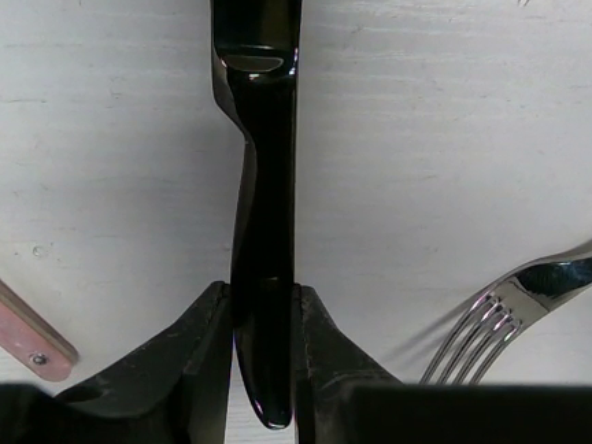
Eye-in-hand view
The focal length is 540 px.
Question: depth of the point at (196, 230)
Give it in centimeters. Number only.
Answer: 15.3

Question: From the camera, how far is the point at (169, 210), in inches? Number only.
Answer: 5.8

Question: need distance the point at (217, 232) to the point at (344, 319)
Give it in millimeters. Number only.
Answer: 53

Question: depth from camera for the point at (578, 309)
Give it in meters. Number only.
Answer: 0.179

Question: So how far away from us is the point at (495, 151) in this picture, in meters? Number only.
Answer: 0.144

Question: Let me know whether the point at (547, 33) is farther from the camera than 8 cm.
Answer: yep

